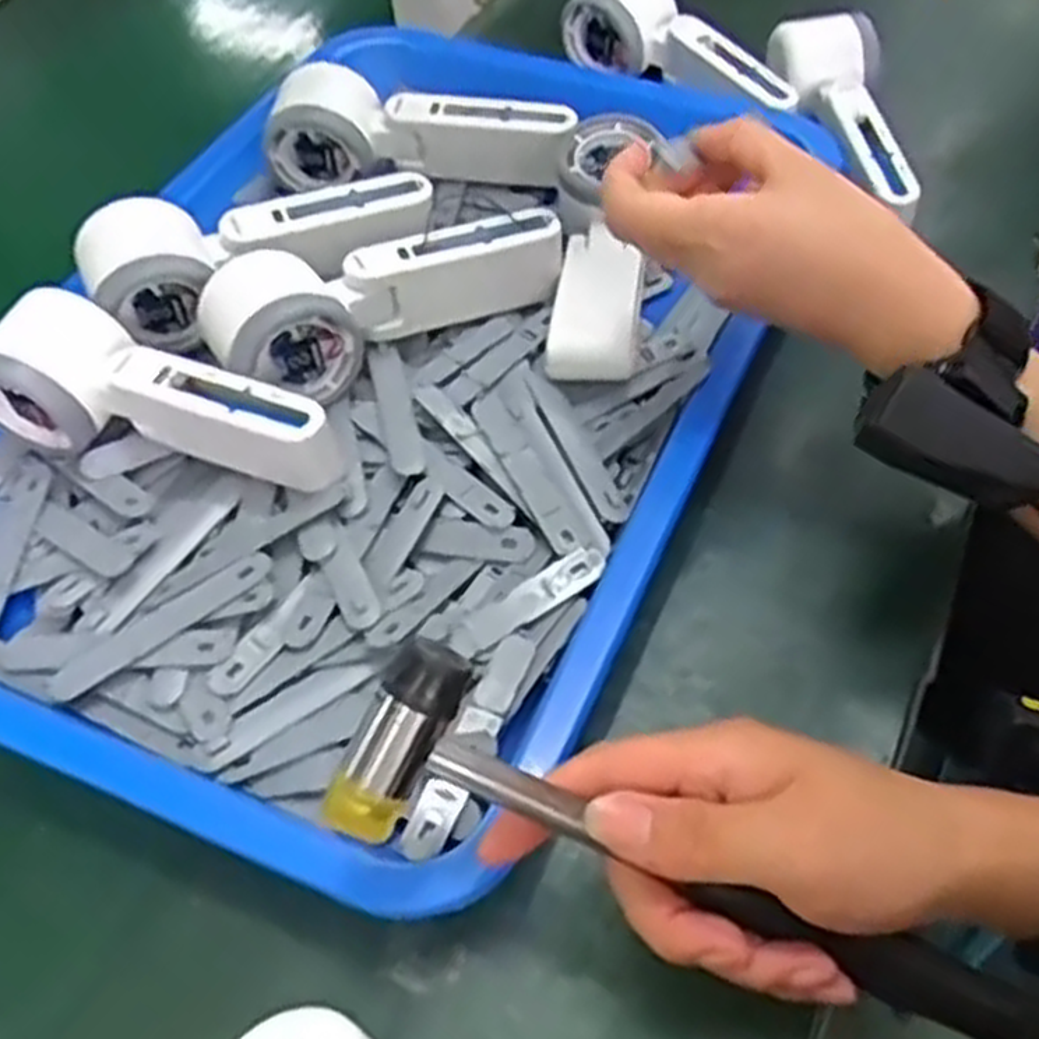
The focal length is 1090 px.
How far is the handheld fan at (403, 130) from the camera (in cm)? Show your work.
Endpoints: (266, 127), (578, 123)
Actual size ~ 16.6 cm
Apparent size = sqrt((578 - 266)**2 + (127 - 123)**2) = 312 px
Depth = focal length * actual size / apparent size = 1090 * 16.6 / 312 = 58.0 cm
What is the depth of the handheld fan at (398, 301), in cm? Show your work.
Endpoints: (198, 330), (560, 276)
Actual size ~ 16.7 cm
Apparent size = sqrt((560 - 198)**2 + (330 - 276)**2) = 366 px
Depth = focal length * actual size / apparent size = 1090 * 16.7 / 366 = 49.7 cm
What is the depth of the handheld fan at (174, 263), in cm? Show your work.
Endpoints: (72, 252), (426, 225)
Actual size ~ 16.7 cm
Apparent size = sqrt((426 - 72)**2 + (252 - 225)**2) = 355 px
Depth = focal length * actual size / apparent size = 1090 * 16.7 / 355 = 51.3 cm
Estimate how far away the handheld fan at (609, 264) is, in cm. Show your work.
Endpoints: (648, 141), (582, 381)
Actual size ~ 12.0 cm
Apparent size = sqrt((648 - 582)**2 + (381 - 141)**2) = 249 px
Depth = focal length * actual size / apparent size = 1090 * 12.0 / 249 = 52.5 cm
